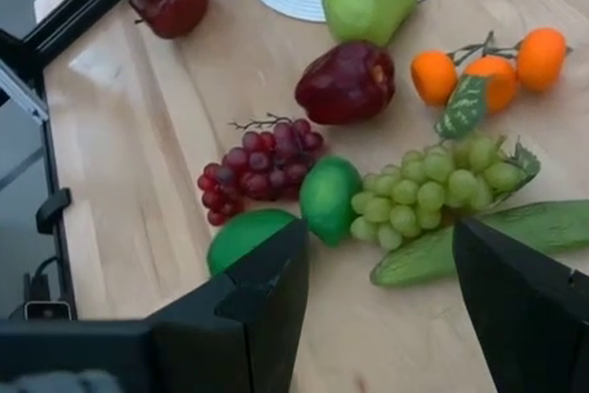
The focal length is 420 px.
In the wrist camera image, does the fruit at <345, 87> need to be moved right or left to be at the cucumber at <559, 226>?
right
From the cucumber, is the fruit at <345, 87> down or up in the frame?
up
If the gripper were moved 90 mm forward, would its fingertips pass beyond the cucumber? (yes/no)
No
